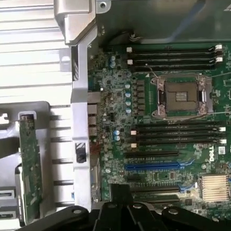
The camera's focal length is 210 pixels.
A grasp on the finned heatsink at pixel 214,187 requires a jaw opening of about 45 mm.
